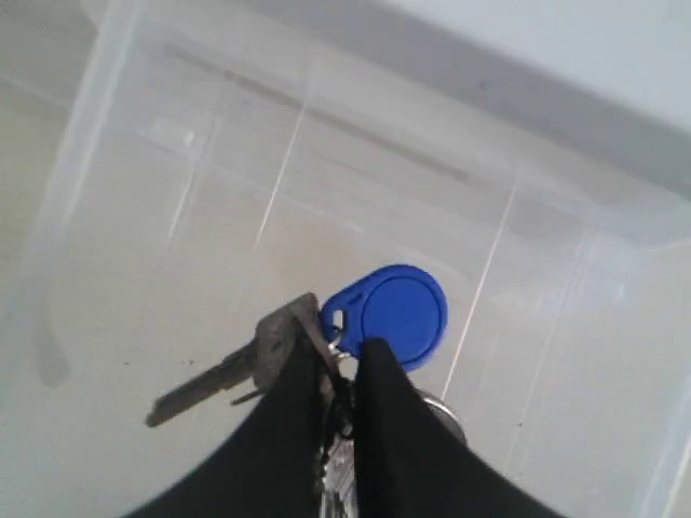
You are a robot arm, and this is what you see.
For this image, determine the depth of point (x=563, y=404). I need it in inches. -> 11.9 inches.
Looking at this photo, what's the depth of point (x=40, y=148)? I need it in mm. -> 315 millimetres.
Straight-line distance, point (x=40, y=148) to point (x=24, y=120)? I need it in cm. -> 2.0 centimetres.
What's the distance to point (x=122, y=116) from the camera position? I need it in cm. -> 32.0 centimetres.
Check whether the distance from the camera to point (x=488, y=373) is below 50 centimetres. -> Yes.
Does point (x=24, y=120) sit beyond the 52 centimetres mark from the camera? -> No.
